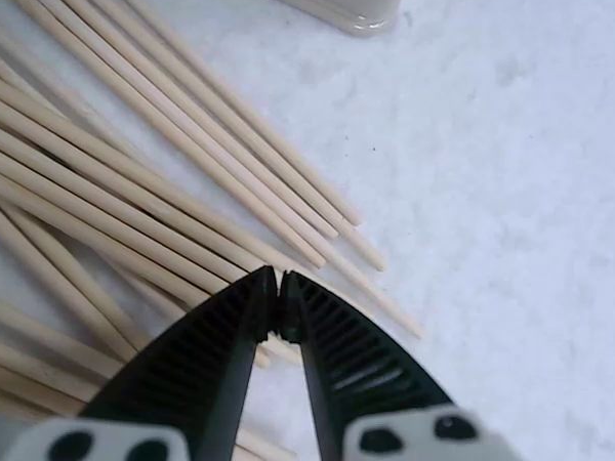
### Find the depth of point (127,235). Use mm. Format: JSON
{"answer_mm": 151}

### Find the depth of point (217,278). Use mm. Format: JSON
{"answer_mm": 155}

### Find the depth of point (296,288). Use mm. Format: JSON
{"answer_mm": 123}

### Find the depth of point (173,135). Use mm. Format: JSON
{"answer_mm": 166}

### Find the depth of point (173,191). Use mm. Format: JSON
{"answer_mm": 158}

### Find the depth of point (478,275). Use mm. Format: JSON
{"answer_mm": 192}

